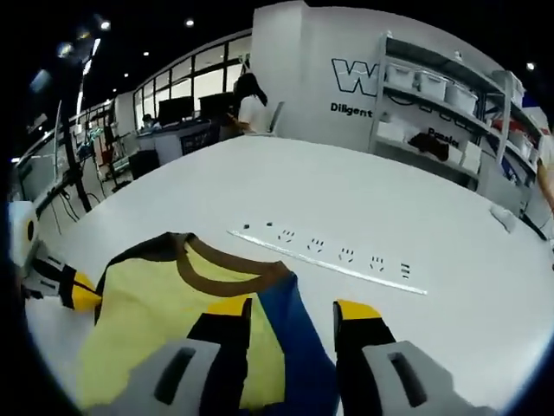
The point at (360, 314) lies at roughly 3.2 in from the camera.
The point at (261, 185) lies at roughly 14.7 in from the camera.
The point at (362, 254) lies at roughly 8.7 in from the camera.
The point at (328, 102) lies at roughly 75.6 in from the camera.
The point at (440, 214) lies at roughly 12.1 in from the camera.
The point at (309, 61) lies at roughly 66.0 in from the camera.
